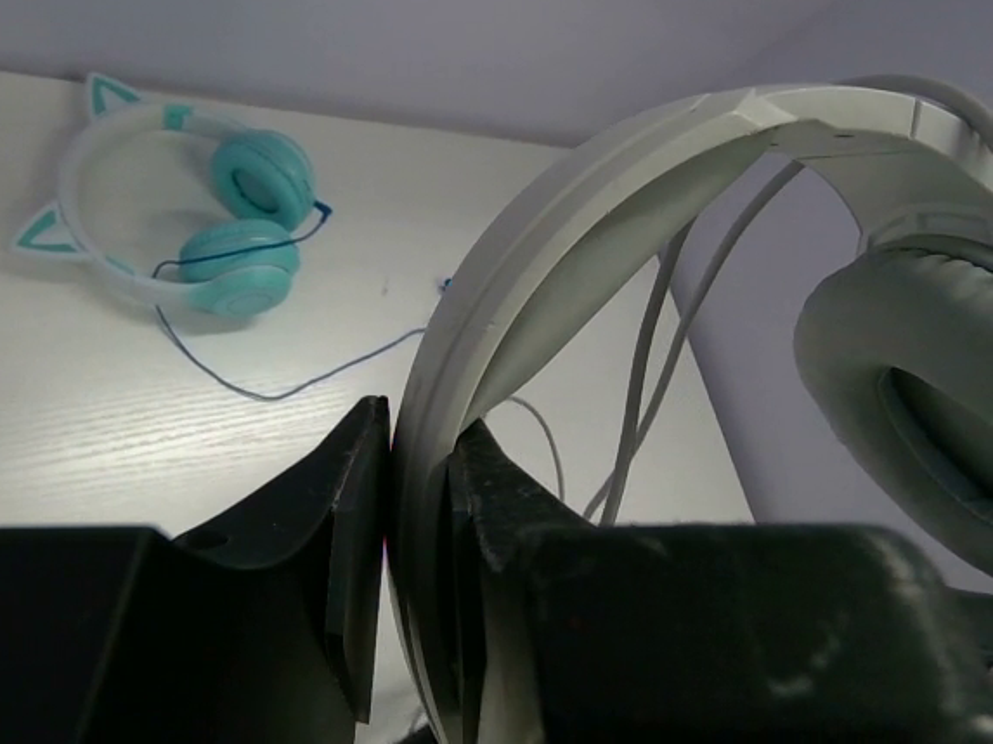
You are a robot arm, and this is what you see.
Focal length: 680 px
Determine the physical width of the headphones near (236, 267). In millimeters, please. Just the number. 181
In this picture, how far from the camera is the headphones near (236, 267) in millimeters? Just the number. 484
